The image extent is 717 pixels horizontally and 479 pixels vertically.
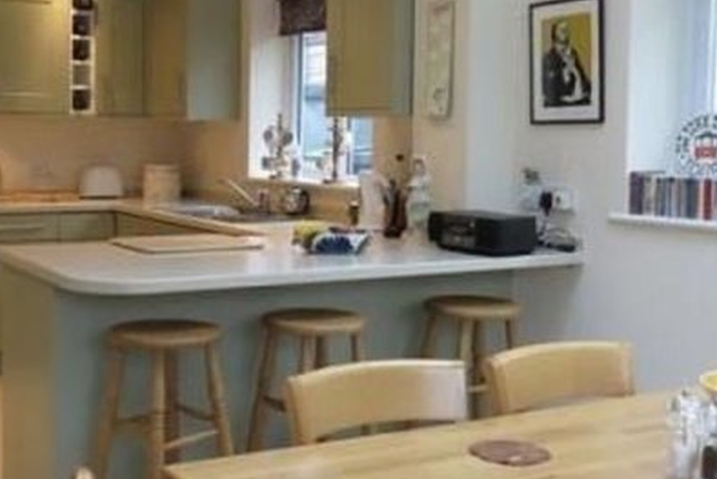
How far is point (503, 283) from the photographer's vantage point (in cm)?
402

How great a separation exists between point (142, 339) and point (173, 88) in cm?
315

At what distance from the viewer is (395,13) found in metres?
4.26

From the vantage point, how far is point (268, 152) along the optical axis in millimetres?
5748

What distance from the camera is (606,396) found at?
2.44 metres

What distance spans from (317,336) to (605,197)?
4.06 feet

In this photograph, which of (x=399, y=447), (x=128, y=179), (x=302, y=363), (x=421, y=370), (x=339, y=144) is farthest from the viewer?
(x=128, y=179)

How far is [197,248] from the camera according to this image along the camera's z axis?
138 inches

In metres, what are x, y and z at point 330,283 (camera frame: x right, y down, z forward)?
(-0.10, 0.14, 3.44)

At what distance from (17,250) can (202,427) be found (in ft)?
2.74

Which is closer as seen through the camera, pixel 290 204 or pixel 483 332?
pixel 483 332

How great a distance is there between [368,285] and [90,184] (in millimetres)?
2966

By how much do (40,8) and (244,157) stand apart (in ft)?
4.67

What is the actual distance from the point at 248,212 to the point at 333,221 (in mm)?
599

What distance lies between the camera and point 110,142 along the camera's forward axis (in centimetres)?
629

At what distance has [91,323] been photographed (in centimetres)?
304

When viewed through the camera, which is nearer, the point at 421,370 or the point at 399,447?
the point at 399,447

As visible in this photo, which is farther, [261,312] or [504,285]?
[504,285]

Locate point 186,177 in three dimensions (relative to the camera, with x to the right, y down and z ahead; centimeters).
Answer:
(-109, -39, 645)

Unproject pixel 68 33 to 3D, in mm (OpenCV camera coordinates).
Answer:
(-1655, -1175, 5738)

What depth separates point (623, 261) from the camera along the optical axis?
374 cm

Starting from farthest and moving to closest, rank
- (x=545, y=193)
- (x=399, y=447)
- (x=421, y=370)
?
1. (x=545, y=193)
2. (x=421, y=370)
3. (x=399, y=447)

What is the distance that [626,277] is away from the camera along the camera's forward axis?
374 cm
